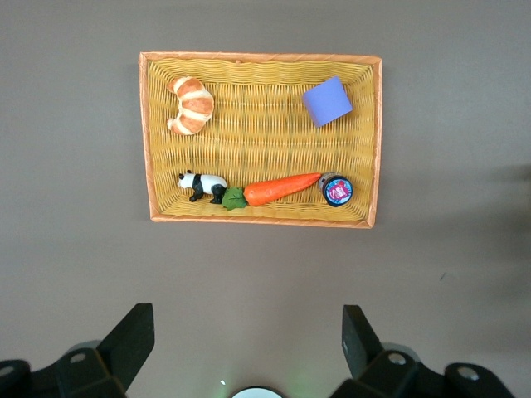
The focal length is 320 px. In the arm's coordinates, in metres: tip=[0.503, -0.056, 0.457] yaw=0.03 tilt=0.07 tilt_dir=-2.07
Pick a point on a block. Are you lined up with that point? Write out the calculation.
Block: pixel (327, 103)
Where the gripper would land: (270, 202)
Gap right in the picture ≈ 0.095 m
Gap up in the picture ≈ 0.167 m
Picture right, in the arm's axes = (cos(yaw), sin(yaw)) = (cos(0.03), sin(0.03)) = (1.000, 0.030)
Picture up, in the arm's axes = (-sin(yaw), cos(yaw)) = (-0.030, 1.000)
Move = gap right · picture right + gap up · picture up = 0.095 · (1.000, 0.030) + 0.167 · (-0.030, 1.000) = (0.090, 0.170) m
New position = tip + move = (0.503, -0.056) + (0.090, 0.170) = (0.593, 0.114) m
Length of the move = √(0.090² + 0.170²) = 0.192 m
Lined up (within 0.02 m)? 0.192 ≥ 0.02, so no
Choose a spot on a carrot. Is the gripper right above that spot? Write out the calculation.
Carrot: pixel (262, 192)
Where the gripper would land: (270, 202)
Gap right in the picture ≈ -0.014 m
Gap up in the picture ≈ 0.018 m
Picture right, in the arm's axes = (cos(yaw), sin(yaw)) = (cos(0.03), sin(0.03)) = (1.000, 0.030)
Picture up, in the arm's axes = (-sin(yaw), cos(yaw)) = (-0.030, 1.000)
Move = gap right · picture right + gap up · picture up = -0.014 · (1.000, 0.030) + 0.018 · (-0.030, 1.000) = (-0.015, 0.018) m
New position = tip + move = (0.503, -0.056) + (-0.015, 0.018) = (0.488, -0.038) m
Length of the move = √((-0.015)² + 0.018²) = 0.023 m
Lined up (within 0.02 m)? 0.023 ≥ 0.02, so no
